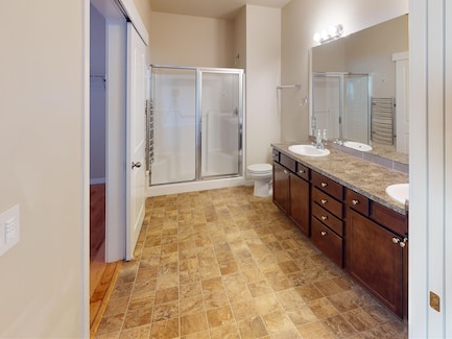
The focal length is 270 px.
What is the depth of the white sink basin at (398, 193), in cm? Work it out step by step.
Edges: (385, 191), (409, 191)
Real size ≈ 15.1 cm
Size in the image = 409 − 385 = 24 px
Distance from the camera = focal length × real size ÷ size in the image = 270 × 15.1 ÷ 24 = 169.9 cm
